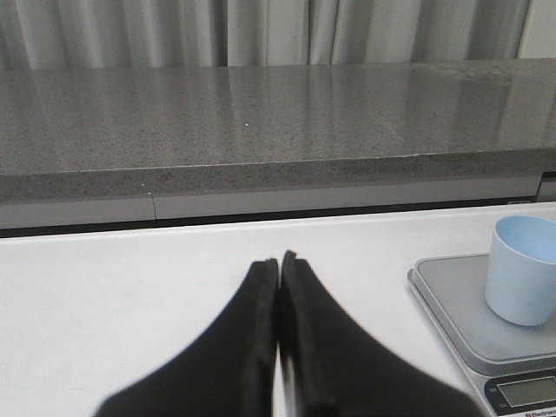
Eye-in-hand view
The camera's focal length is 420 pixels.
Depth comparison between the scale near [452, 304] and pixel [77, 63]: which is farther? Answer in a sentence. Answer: Of the scale near [452, 304] and pixel [77, 63], the one sitting further away is pixel [77, 63].
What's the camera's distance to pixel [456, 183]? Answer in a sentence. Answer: The z-distance from the camera to pixel [456, 183] is 65.1 cm.
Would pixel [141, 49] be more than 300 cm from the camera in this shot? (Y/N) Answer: N
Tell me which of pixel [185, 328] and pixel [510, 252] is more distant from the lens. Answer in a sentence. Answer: When pixel [185, 328] and pixel [510, 252] are compared by camera distance, the farther is pixel [185, 328].
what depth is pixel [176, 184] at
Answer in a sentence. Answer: Pixel [176, 184] is at a depth of 58.1 cm.
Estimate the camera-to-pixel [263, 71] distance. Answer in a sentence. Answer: Relative to the camera, pixel [263, 71] sits at a depth of 108.1 cm.
